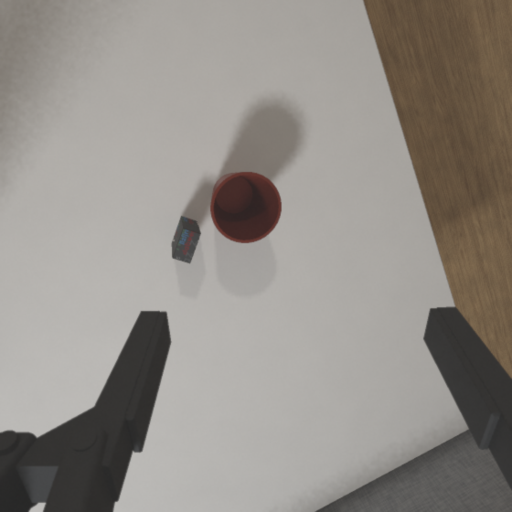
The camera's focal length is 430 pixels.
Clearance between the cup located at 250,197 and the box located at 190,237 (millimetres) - 20 millimetres
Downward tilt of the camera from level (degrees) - 69°
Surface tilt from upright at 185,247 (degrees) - 90°
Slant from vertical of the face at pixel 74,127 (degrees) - 90°
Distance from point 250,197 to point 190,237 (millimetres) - 96 millimetres
